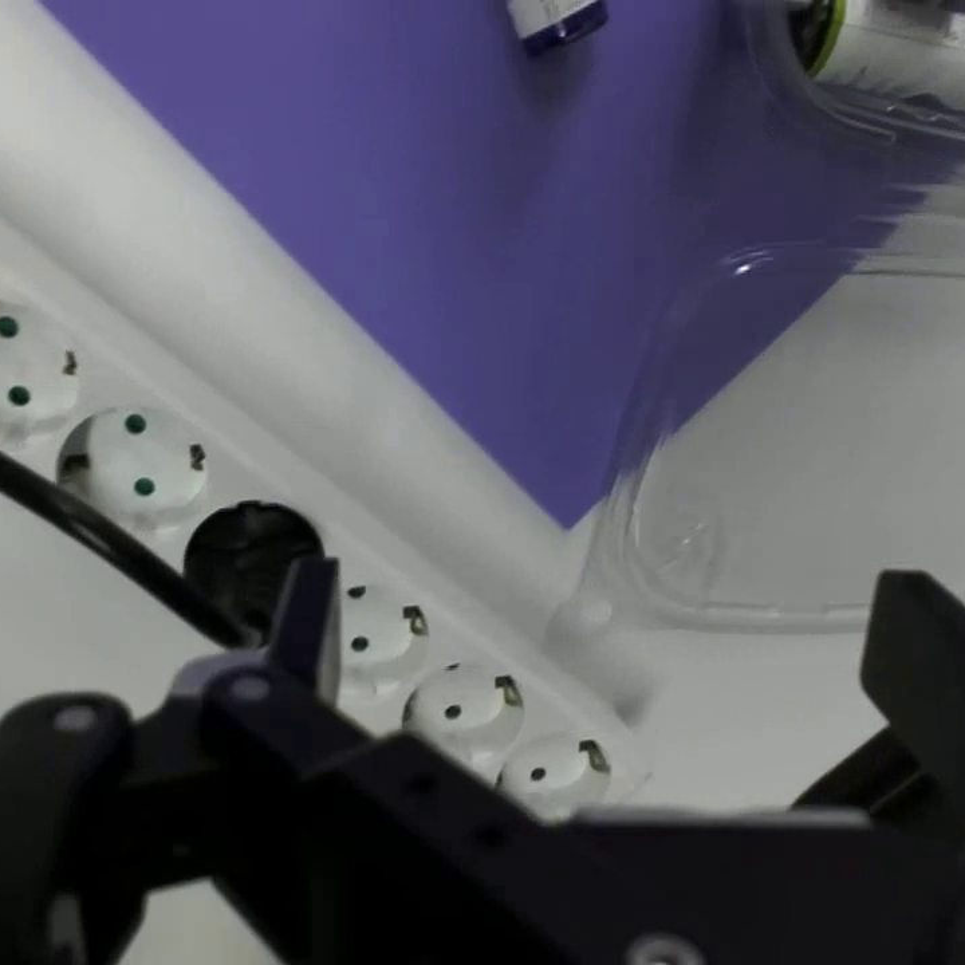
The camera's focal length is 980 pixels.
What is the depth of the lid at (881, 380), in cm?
36.1
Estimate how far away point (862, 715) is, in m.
0.388
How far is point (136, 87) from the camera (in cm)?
26.8
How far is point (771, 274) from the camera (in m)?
0.317
